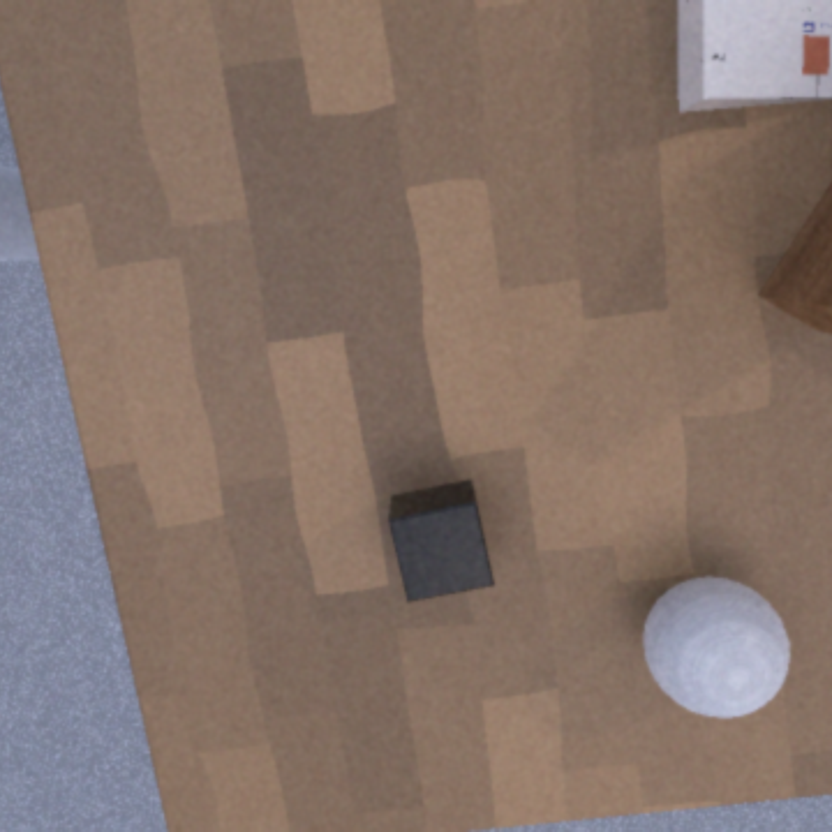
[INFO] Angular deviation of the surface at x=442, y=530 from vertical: 90°
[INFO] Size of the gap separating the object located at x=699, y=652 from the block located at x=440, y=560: 48 millimetres
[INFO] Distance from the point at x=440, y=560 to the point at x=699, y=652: 75 millimetres
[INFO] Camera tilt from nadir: 11°
